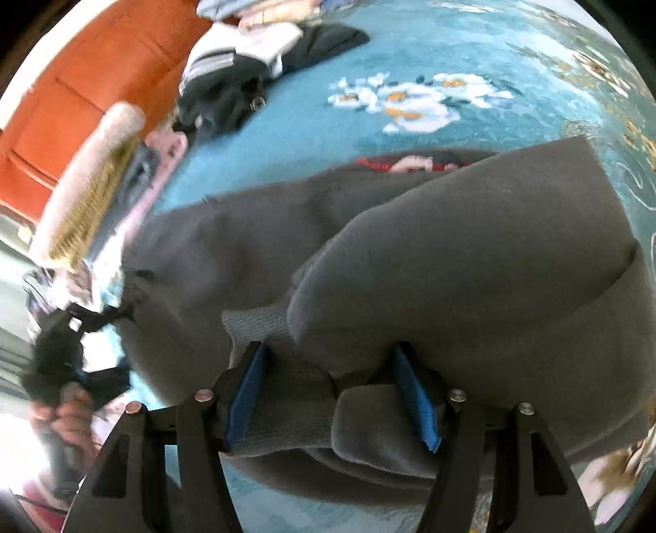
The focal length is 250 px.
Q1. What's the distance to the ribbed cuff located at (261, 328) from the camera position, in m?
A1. 0.125 metres

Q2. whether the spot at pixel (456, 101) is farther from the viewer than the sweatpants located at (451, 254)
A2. yes

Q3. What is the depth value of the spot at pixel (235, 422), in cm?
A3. 6.9 centimetres

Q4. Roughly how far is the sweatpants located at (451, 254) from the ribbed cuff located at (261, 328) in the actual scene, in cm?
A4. 9.7 centimetres

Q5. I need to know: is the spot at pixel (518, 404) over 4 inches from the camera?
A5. no

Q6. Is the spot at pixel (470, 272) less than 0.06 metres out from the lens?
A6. no

